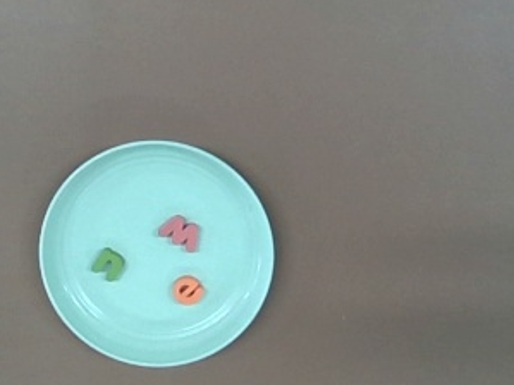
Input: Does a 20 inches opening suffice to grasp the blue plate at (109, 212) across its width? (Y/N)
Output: Y
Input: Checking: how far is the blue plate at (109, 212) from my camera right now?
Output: 57.7 centimeters
